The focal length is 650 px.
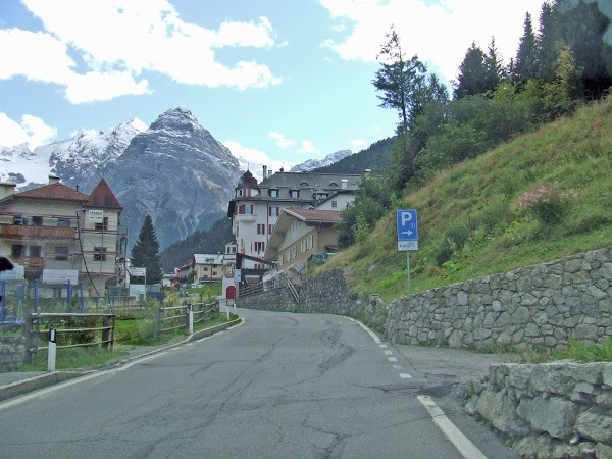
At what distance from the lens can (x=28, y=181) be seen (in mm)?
21562

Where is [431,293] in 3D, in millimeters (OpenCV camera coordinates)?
(3521, 1782, 18047)

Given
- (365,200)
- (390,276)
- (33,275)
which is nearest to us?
(33,275)

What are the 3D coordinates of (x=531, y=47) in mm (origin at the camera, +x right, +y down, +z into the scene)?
(19266, -15526, 55062)

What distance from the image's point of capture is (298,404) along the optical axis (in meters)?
9.16

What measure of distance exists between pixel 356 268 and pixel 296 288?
51.7 feet

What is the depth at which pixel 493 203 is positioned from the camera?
82.7 ft

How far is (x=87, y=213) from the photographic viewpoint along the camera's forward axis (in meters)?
20.6

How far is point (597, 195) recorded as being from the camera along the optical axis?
1808 centimetres

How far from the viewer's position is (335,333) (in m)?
21.8

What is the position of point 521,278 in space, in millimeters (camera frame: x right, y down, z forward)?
(4949, 1135, 14812)

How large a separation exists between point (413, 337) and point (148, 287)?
143ft

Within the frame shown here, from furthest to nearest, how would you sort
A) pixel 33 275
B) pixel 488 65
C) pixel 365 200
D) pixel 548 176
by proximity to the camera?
pixel 488 65
pixel 365 200
pixel 548 176
pixel 33 275

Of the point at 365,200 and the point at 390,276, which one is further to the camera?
the point at 365,200

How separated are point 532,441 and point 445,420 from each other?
1.79 meters

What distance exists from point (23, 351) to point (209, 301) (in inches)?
690

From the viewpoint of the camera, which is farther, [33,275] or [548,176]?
[548,176]

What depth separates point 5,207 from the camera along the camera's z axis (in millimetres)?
16969

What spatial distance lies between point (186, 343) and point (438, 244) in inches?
431

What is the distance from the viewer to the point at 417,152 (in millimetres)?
53000

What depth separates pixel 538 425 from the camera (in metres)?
6.01

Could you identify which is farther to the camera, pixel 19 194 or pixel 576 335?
pixel 19 194

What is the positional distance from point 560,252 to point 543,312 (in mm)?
1758
